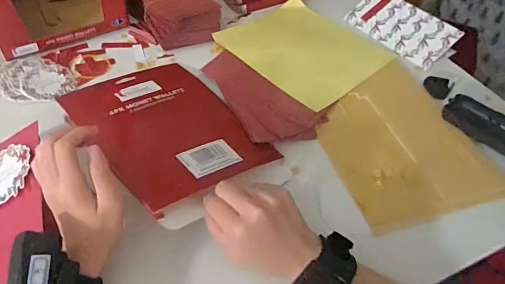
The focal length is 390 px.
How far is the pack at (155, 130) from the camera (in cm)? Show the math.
Endpoints: (57, 98), (281, 157)
True size ~ 28.8 cm
Size in pixels = sqrt((281 - 57)**2 + (157 - 98)**2) = 232 px
Distance from the camera = focal length * true size / size in pixels = 390 * 28.8 / 232 = 48.4 cm
